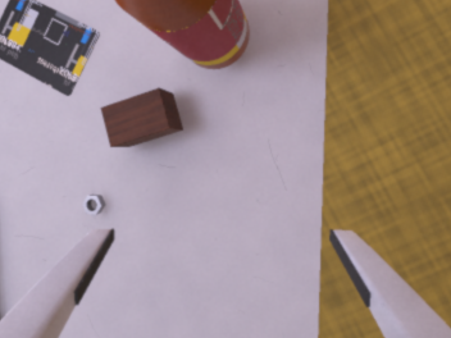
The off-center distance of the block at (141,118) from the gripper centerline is 5cm left.
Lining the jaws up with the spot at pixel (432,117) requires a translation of 13cm right and 2cm up.
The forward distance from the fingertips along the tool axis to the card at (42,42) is 18cm.
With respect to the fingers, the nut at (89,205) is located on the left.
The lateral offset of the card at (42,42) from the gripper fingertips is 14cm left.
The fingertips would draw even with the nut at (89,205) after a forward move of 13cm.
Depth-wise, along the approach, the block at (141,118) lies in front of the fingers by 11cm.
